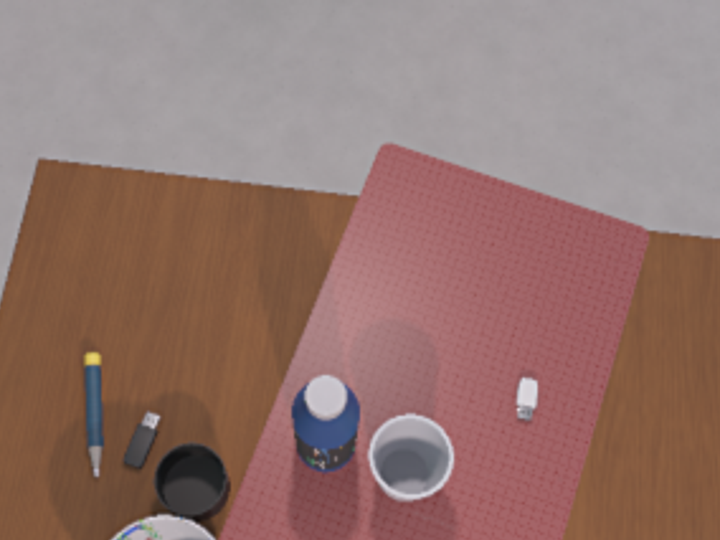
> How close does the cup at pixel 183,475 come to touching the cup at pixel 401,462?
4.7 inches
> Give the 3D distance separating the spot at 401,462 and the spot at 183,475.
7.5 inches
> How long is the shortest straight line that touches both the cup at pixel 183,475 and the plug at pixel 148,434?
0.8 inches
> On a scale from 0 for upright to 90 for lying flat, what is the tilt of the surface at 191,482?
90°
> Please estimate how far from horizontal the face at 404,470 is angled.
0°
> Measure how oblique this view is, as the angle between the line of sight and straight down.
22°
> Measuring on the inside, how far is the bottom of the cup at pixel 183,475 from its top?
1.6 inches
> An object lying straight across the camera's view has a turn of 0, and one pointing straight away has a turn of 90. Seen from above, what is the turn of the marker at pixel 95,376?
83°
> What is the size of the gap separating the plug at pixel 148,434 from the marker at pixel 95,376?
0.7 inches
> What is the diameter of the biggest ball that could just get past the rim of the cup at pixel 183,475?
2.3 inches
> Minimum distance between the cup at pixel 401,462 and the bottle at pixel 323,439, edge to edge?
0.5 inches
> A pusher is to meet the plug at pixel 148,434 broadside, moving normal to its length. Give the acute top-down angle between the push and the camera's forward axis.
71°
